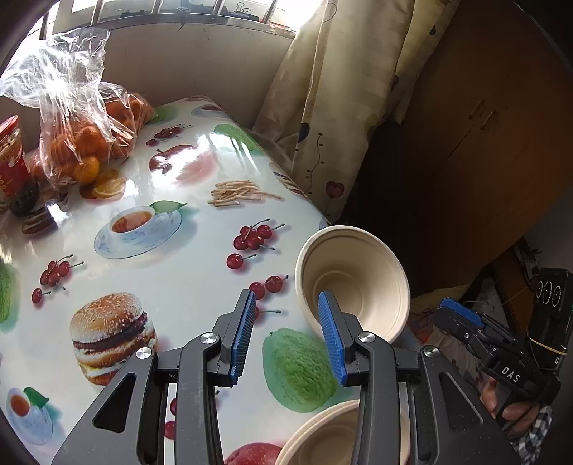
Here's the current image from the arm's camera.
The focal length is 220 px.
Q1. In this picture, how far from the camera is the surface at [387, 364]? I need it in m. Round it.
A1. 0.06 m.

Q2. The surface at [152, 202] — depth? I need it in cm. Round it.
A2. 23 cm.

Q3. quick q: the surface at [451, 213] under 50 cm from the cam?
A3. Nope.

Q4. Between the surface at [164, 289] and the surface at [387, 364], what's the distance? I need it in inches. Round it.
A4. 8 in.

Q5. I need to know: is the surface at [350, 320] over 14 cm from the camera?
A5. Nope.

